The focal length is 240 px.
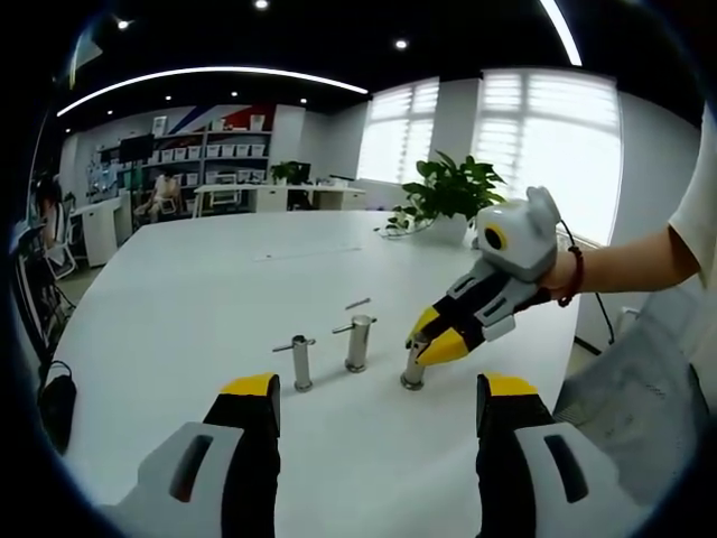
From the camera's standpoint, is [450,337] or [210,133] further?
[210,133]

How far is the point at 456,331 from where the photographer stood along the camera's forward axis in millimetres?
203

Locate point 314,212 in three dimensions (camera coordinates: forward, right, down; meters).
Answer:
(1.129, -0.300, -0.306)

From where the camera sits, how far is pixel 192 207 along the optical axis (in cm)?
359.2

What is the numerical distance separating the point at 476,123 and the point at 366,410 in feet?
9.88

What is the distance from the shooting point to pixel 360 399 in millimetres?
211

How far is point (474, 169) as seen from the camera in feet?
2.56

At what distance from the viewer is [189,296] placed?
309mm

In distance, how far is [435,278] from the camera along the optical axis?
54.0 cm

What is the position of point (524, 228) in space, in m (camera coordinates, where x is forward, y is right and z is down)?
(0.171, 0.129, -0.039)

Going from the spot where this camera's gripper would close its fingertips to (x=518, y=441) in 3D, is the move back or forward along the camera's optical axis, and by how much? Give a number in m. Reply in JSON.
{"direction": "back", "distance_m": 0.067}

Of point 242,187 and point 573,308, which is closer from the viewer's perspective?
point 573,308

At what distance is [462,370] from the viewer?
266 mm

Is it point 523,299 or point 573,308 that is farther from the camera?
point 573,308

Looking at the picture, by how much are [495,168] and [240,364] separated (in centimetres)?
277.1

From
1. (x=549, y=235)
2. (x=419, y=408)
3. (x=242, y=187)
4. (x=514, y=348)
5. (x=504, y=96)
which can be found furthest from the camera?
(x=242, y=187)

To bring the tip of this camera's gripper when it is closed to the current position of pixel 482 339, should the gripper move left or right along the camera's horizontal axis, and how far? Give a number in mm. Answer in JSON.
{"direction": "right", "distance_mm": 96}

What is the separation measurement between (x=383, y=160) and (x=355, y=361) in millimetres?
3923

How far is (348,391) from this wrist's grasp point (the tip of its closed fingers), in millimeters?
123

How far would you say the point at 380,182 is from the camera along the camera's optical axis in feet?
12.03

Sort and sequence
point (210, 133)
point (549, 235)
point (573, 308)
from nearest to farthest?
point (549, 235), point (573, 308), point (210, 133)

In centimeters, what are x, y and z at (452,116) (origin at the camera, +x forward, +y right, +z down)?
(241.8, 98.7, -200.8)

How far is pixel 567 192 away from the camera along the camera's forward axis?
1.60 m

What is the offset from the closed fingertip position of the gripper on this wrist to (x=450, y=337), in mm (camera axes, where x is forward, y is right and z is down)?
(86, 66, -1)

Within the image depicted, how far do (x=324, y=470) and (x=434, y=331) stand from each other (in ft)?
0.55

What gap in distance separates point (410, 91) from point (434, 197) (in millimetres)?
3364

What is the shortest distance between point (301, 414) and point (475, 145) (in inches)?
116.42
